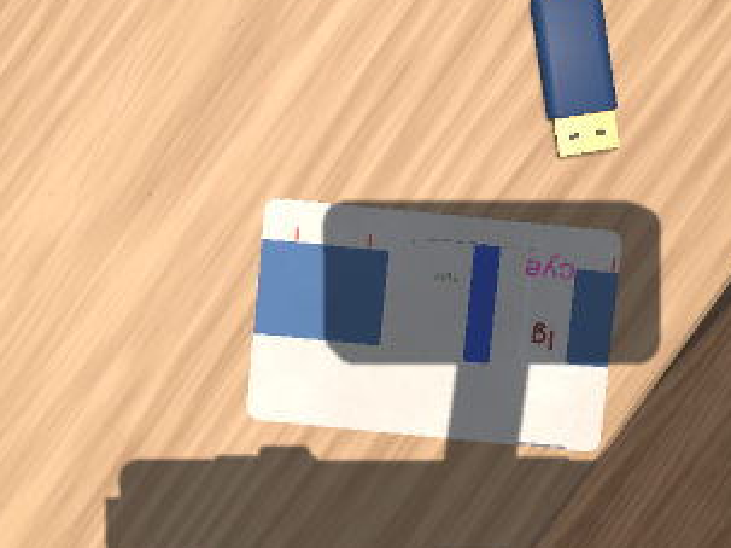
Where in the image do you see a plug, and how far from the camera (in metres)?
(575, 61), 0.214 metres

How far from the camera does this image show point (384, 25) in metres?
0.221

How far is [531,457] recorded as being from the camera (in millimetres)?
233

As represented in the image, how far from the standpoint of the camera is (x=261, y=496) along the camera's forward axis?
23.5 cm

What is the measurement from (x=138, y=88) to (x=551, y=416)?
0.127 meters

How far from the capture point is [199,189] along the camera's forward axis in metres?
0.226

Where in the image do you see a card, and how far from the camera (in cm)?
[433, 324], 22.8 cm

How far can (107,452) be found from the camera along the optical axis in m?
0.234

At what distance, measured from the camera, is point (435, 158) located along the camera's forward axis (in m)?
0.224

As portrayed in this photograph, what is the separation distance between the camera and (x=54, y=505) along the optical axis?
0.774 feet

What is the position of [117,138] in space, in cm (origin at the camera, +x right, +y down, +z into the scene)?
(-6.0, -3.2, 22.5)

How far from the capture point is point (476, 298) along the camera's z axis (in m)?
0.227

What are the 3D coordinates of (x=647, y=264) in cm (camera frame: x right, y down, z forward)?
(6.8, -0.2, 22.7)
